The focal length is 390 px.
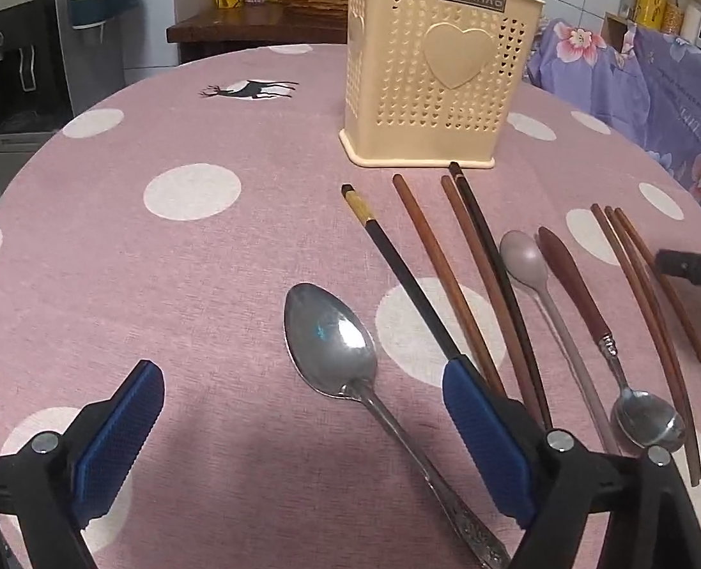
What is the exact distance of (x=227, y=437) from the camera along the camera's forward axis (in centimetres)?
14.8

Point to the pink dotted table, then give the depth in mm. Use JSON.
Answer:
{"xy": [175, 273], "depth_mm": 203}

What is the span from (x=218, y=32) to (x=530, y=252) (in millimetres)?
800

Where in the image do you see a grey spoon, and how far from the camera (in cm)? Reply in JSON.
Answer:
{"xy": [526, 260], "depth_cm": 22.5}

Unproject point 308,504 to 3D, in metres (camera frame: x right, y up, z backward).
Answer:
(-0.014, -0.085, -0.134)

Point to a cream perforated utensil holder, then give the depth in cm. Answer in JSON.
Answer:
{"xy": [431, 81], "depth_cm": 25.4}

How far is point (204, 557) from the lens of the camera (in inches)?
4.43

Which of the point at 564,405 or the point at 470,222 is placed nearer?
the point at 564,405

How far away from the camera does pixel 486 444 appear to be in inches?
3.43

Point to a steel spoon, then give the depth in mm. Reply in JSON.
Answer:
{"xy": [335, 336], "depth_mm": 168}

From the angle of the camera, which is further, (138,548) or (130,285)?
(130,285)

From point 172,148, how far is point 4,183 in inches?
34.26

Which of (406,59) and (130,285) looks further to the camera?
(406,59)

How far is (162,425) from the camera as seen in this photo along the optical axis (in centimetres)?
14.5

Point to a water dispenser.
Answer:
(9, 49)

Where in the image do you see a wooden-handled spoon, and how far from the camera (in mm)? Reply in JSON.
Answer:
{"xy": [577, 285], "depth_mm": 222}

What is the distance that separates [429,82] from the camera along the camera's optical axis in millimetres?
253

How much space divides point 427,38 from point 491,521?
0.277 meters

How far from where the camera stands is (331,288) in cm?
20.9

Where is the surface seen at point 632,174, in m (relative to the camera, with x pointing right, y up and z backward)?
(0.363, 0.127, -0.387)

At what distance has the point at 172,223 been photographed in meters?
0.229

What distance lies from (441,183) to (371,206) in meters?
0.069

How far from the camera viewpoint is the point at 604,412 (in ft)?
0.559
